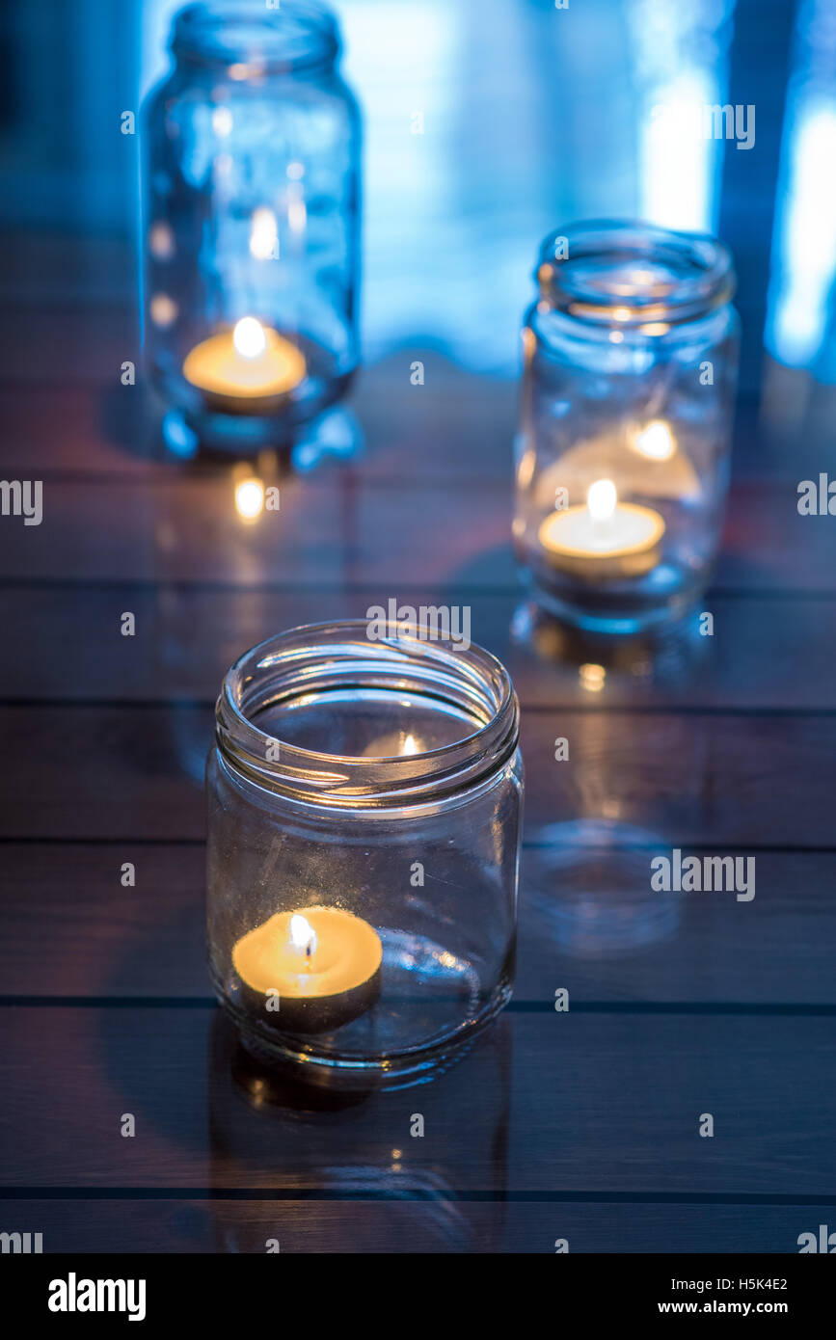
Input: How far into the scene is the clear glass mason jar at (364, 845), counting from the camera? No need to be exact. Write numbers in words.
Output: sixty-five centimetres
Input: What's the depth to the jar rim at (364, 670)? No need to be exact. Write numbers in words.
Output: seventy-one centimetres
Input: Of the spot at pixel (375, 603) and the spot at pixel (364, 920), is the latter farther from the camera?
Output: no
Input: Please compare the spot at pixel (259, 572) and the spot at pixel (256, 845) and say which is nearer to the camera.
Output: the spot at pixel (256, 845)
